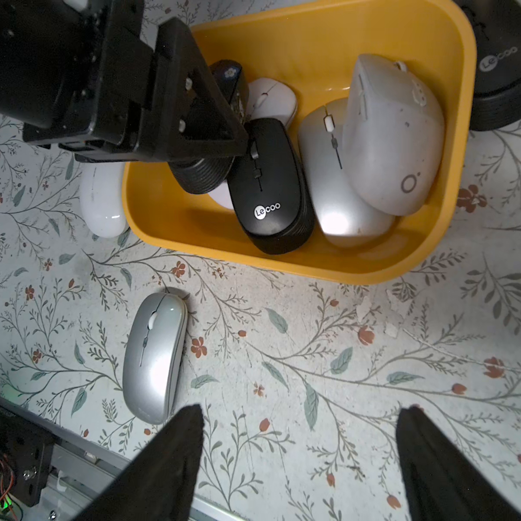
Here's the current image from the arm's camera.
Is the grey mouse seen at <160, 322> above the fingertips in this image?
Yep

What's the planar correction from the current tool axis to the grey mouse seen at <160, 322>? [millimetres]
Left 134 millimetres, down 85 millimetres

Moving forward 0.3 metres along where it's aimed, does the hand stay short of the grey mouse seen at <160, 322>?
Nope

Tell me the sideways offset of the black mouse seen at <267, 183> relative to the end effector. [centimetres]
Left 2.9 centimetres

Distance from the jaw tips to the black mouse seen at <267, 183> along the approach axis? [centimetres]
About 15.7 centimetres

